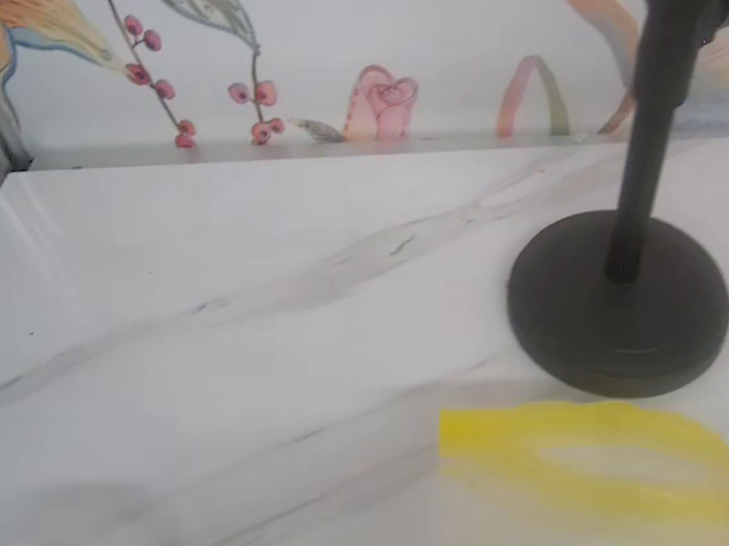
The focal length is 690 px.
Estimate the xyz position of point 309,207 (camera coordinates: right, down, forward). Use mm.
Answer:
(-30, -35, 433)

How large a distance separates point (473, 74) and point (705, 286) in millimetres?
204

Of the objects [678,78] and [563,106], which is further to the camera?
[563,106]

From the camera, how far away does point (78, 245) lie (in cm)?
43.3

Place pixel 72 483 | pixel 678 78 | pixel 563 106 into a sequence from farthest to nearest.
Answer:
pixel 563 106 > pixel 72 483 > pixel 678 78

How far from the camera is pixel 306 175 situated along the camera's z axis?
454 millimetres

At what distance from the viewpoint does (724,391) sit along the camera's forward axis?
305mm

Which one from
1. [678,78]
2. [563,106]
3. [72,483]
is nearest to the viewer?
[678,78]

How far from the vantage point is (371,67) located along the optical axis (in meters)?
0.466

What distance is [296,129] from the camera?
50.3cm

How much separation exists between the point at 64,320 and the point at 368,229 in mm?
172

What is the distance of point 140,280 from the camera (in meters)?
0.406

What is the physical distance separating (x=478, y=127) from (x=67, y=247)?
271 mm

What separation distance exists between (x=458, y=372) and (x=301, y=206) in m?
0.154

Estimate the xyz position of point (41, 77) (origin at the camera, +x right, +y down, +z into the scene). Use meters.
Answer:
(-0.207, -0.116, 0.495)

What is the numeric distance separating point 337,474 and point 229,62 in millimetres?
279

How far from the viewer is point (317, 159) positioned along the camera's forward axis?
1.524ft

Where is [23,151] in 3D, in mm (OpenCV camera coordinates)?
(-234, -76, 524)

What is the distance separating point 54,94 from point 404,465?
1.157ft

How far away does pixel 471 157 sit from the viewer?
44.8 centimetres

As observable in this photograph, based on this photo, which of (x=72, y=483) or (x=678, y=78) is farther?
(x=72, y=483)

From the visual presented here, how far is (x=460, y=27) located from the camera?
1.450 feet
